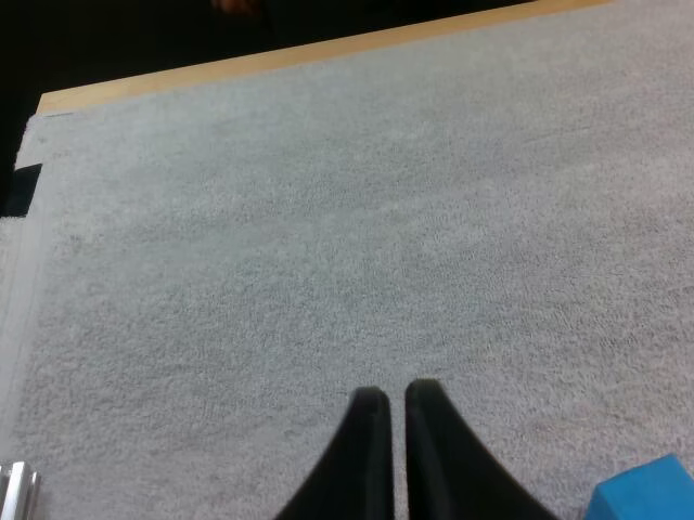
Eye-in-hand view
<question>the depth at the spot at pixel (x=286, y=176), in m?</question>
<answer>0.453 m</answer>
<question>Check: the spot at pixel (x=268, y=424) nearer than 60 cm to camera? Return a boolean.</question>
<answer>True</answer>
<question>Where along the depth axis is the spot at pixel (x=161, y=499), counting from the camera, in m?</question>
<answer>0.291 m</answer>
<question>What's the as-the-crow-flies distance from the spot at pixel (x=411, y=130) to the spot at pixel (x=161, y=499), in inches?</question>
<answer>11.8 in</answer>
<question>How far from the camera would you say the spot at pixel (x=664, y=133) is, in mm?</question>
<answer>434 mm</answer>
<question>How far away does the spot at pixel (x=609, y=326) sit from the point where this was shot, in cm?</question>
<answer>33.1 cm</answer>
